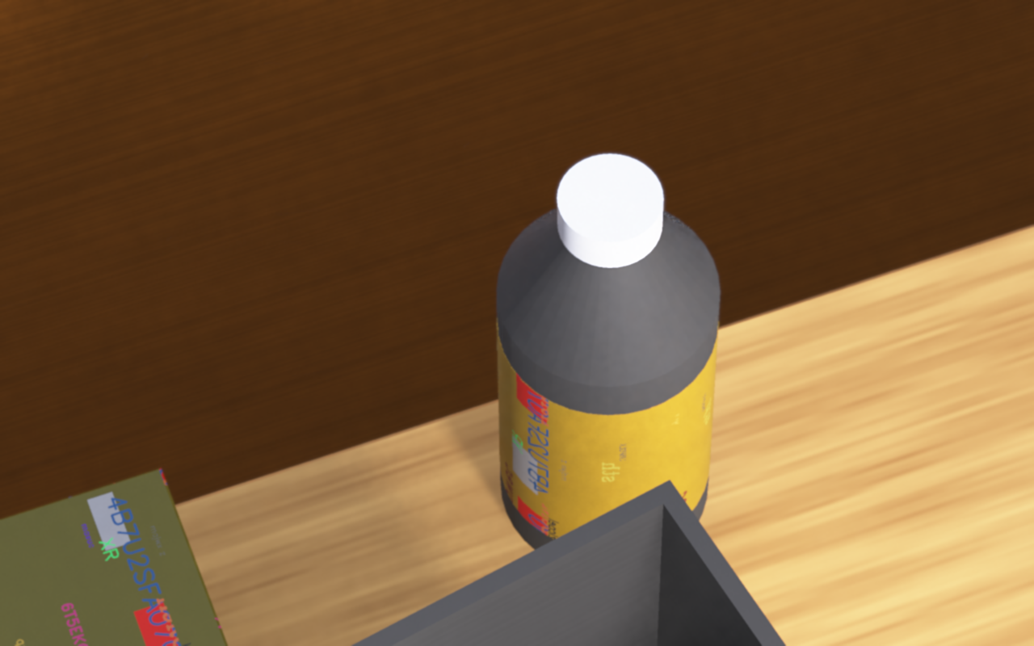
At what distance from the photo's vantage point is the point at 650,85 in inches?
74.33

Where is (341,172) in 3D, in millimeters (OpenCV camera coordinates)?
(-73, -62, 1857)

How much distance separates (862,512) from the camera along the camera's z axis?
4.608ft

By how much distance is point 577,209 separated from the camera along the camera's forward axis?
127.0 centimetres

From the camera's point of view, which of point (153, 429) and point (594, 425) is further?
point (153, 429)

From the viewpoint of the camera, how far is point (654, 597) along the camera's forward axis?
1.197m

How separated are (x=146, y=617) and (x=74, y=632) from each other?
21 millimetres

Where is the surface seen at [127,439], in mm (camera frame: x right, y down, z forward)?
(-171, 51, 1970)

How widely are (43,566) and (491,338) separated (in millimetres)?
708

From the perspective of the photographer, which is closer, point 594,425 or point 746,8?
point 594,425

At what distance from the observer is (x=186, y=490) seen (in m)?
2.025

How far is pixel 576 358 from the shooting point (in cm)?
129.4

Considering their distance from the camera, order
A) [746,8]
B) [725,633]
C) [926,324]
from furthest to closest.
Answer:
[746,8]
[926,324]
[725,633]

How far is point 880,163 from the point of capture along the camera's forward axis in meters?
2.011

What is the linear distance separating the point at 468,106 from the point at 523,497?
49.6 centimetres

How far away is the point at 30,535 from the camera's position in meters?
1.325

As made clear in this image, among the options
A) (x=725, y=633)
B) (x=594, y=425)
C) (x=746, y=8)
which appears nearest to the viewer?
(x=725, y=633)

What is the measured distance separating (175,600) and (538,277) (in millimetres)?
143

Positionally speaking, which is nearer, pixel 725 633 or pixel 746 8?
pixel 725 633

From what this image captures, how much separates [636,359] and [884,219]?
0.773 m

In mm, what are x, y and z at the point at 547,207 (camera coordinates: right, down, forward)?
(13, -50, 1938)

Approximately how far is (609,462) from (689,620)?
158 mm

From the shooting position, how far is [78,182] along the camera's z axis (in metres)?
1.794
